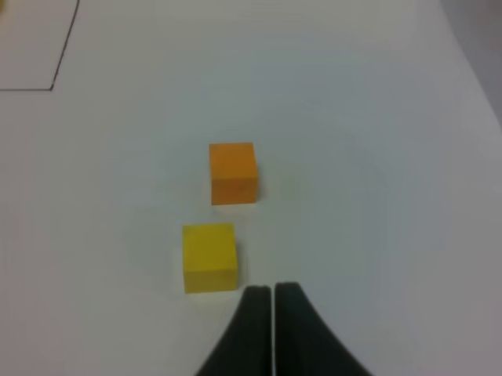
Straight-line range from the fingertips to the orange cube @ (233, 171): 11.6 inches.
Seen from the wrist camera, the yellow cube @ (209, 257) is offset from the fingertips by 1.1 inches left.
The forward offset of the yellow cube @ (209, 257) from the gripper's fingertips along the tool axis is 8.3 inches.
